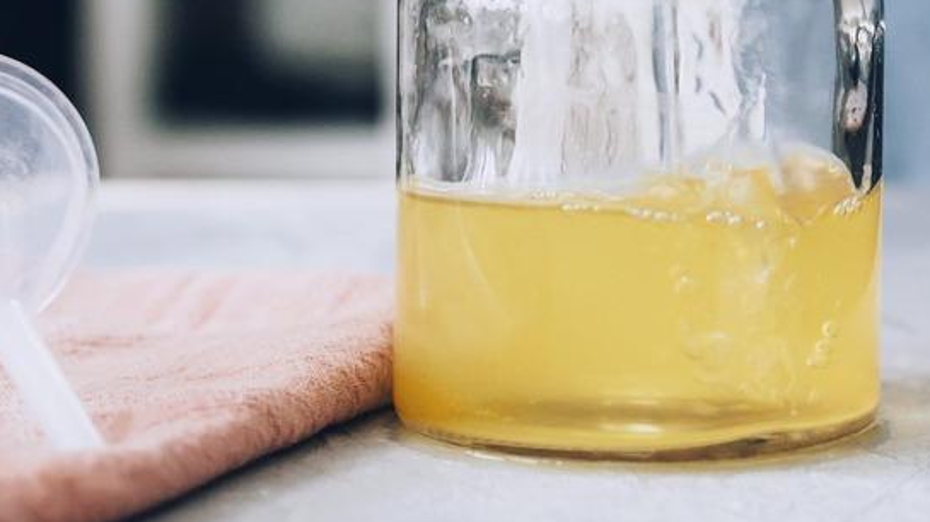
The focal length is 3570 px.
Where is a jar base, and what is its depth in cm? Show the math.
Pixel: (637, 434)
Edges: (401, 422), (867, 429)
Apparent size = √((867 - 401)² + (429 - 422)²) = 466 px
Actual size ≈ 8.4 cm
Depth = focal length · actual size / apparent size = 3570 · 8.4 / 466 = 64.4 cm
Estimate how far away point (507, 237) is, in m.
0.65
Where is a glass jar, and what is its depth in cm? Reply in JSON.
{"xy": [640, 166], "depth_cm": 65.6}
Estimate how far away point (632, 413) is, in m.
0.65
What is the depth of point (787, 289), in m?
0.65
